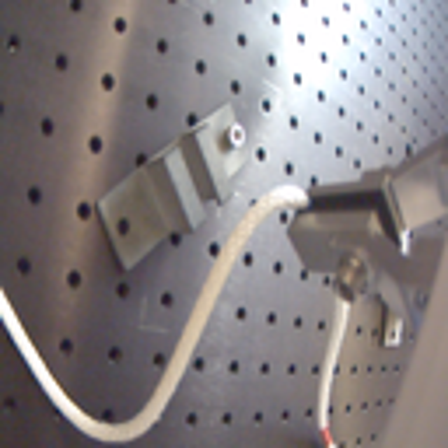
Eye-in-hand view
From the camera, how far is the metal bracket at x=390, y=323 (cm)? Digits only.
30.1
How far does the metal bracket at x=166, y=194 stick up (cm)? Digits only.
2.8
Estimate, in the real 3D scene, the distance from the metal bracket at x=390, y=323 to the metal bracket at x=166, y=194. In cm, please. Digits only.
23.0
